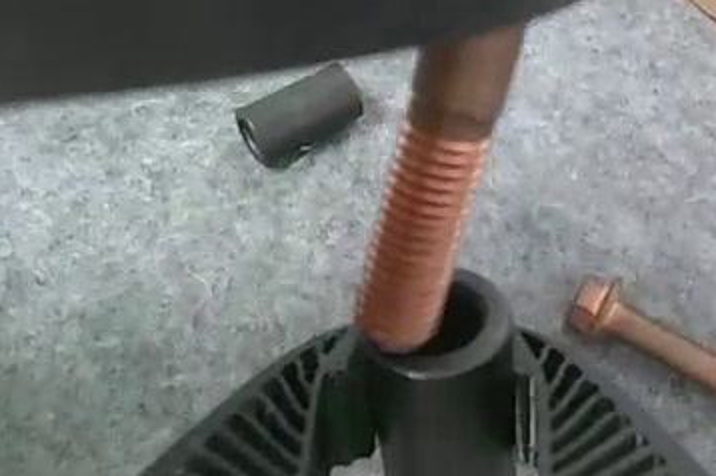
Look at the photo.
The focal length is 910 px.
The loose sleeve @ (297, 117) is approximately 20 mm in width.
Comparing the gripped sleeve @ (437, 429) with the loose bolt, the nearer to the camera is the gripped sleeve.
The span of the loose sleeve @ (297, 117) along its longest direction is 38 mm.
